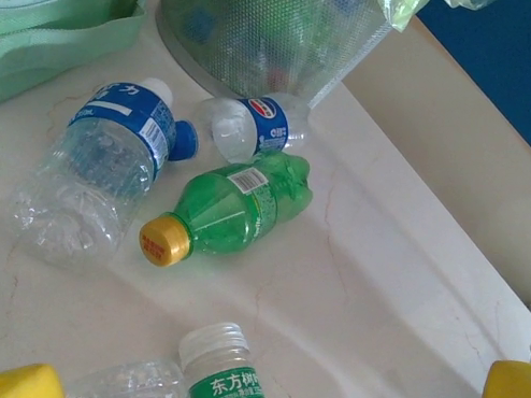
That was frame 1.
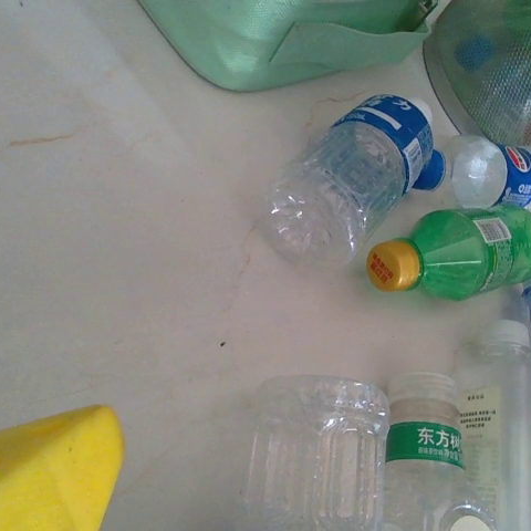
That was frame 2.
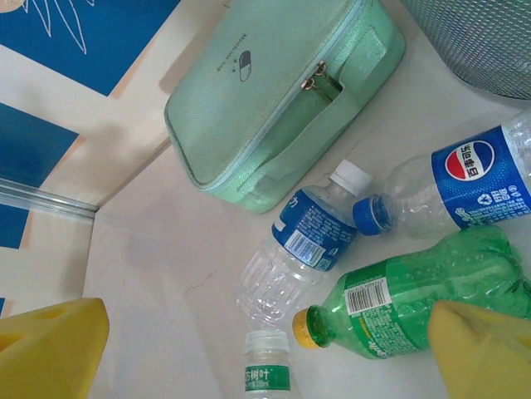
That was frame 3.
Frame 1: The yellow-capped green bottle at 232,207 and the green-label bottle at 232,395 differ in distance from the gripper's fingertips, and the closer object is the green-label bottle.
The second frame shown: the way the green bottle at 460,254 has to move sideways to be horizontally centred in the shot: left.
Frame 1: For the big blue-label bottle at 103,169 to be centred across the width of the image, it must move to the right.
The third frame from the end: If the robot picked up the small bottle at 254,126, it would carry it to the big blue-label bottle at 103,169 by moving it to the left in the frame.
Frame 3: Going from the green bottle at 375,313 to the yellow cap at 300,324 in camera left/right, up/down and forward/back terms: 1.6in left, 1.1in down and 2.1in forward.
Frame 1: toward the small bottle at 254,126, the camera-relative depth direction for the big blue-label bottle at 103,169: farther
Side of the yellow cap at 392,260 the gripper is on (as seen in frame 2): left
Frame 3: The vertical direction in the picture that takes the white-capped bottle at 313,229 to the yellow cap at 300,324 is down.
